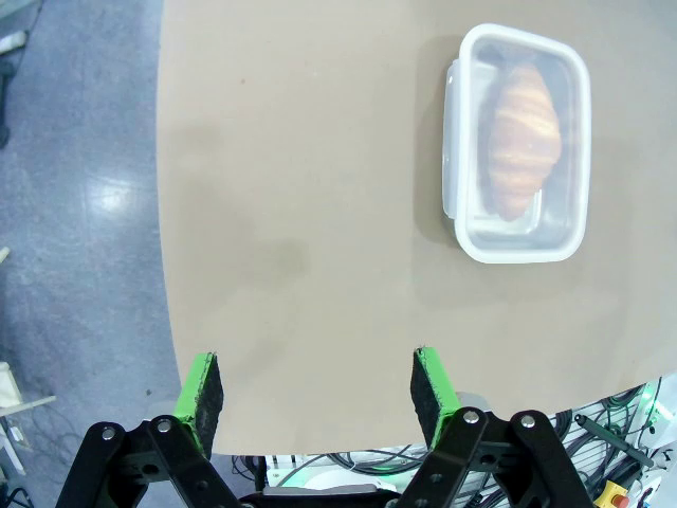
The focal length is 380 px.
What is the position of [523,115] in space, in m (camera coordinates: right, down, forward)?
(0.177, -0.138, 0.322)

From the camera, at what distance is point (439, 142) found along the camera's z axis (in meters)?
0.32

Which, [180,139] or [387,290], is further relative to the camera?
[387,290]

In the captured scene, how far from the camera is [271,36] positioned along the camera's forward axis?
283 millimetres

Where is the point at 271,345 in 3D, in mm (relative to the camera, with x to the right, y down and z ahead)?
(-63, 81, 352)

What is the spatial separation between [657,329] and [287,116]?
0.57 metres

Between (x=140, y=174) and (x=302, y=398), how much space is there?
3.263ft

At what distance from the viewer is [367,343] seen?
0.36m

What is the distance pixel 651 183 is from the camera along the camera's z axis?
362 millimetres

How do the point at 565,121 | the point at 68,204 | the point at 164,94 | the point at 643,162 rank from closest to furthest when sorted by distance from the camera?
the point at 164,94
the point at 565,121
the point at 643,162
the point at 68,204

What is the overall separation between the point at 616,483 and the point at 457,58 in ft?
3.63

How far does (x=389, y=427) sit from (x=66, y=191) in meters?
1.24

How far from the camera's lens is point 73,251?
3.596ft

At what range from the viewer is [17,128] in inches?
37.77

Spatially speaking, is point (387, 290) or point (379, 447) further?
point (379, 447)

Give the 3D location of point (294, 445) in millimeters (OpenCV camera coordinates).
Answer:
(-48, 202, 384)

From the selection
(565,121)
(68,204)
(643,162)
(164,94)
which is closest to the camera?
(164,94)

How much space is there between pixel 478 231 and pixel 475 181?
4.7 centimetres

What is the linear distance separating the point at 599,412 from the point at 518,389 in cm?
42.6

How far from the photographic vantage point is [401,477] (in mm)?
577

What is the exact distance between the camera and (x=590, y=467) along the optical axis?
696mm

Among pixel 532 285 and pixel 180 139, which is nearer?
pixel 180 139

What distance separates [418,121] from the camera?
0.32 meters
